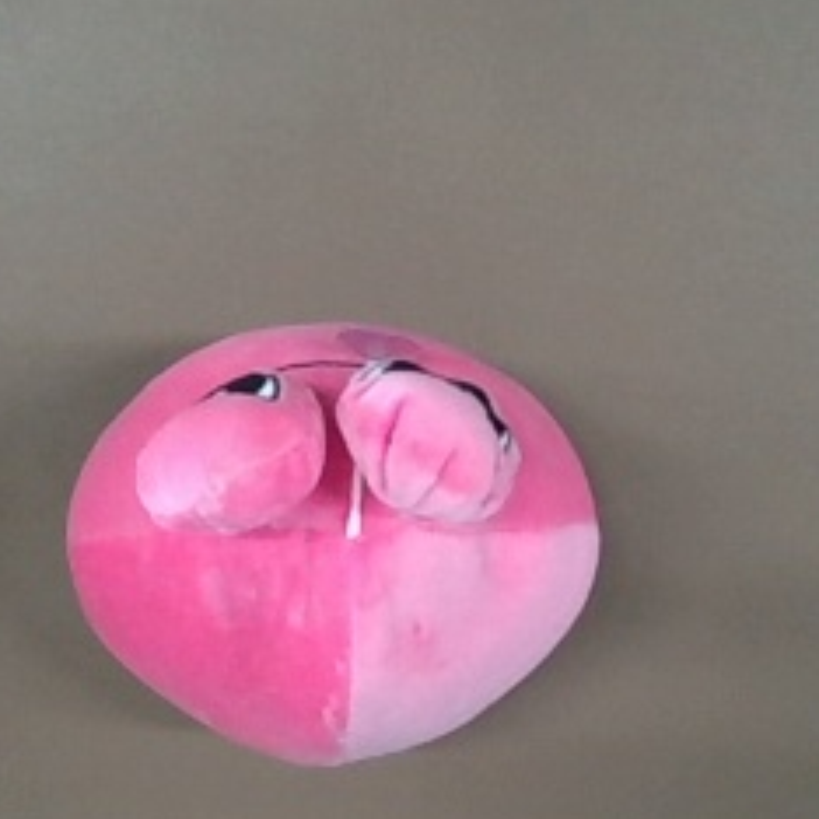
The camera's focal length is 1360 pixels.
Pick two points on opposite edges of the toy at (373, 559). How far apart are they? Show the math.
Real size ≈ 17.5 cm
Edges: (111, 428), (555, 650)
Size in pixels = sqrt((555 - 111)^2 + (650 - 428)^2) = 496 px
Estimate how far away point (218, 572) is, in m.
0.428
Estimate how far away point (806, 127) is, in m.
0.529
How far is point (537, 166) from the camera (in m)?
0.531
